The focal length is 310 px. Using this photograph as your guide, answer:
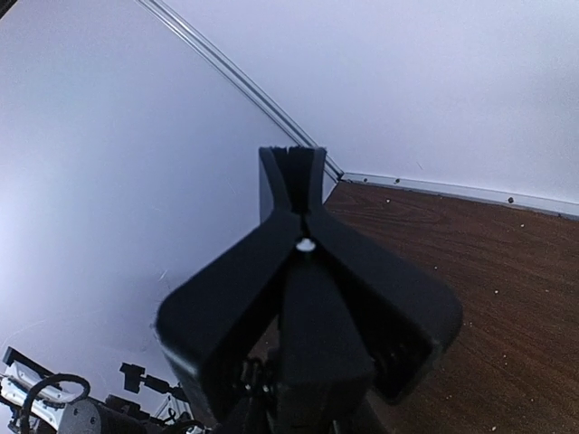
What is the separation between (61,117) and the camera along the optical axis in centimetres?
50.3

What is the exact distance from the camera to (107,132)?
0.56 meters

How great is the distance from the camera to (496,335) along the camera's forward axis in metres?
0.31

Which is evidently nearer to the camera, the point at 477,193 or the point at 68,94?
the point at 477,193

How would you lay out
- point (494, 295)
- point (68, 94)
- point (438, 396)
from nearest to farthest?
1. point (438, 396)
2. point (494, 295)
3. point (68, 94)

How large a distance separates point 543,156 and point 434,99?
0.17 m

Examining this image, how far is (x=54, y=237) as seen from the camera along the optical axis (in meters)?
0.53

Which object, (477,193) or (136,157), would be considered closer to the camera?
(477,193)

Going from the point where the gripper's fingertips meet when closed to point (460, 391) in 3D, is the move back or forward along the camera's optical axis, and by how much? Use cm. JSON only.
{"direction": "forward", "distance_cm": 20.5}

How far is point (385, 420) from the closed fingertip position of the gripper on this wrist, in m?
0.35

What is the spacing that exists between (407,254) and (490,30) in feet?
1.21

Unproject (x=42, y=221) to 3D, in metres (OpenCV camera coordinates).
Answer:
(-0.550, 0.015, 0.514)

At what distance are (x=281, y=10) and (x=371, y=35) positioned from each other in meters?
0.16

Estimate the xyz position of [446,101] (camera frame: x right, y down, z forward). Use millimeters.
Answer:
(211, -157, 369)

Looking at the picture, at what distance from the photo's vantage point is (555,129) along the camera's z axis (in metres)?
0.26

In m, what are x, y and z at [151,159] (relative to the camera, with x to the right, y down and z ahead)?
(-0.315, -0.123, 0.623)

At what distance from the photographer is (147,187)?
2.055 ft

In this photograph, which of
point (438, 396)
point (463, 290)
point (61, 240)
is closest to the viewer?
point (438, 396)

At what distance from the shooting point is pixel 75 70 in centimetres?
50.0

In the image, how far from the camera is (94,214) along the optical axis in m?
0.57

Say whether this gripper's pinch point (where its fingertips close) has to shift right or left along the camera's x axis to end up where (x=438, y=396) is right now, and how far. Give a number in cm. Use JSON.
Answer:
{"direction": "right", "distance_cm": 18.1}

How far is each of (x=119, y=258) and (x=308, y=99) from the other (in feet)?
1.78

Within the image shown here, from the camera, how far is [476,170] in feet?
1.44

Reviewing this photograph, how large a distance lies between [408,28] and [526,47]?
14.4 cm

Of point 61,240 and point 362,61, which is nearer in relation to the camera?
point 362,61

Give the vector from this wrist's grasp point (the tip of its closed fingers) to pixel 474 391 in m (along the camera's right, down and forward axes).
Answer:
(0.216, 0.158, 0.192)

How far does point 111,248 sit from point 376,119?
0.61 meters
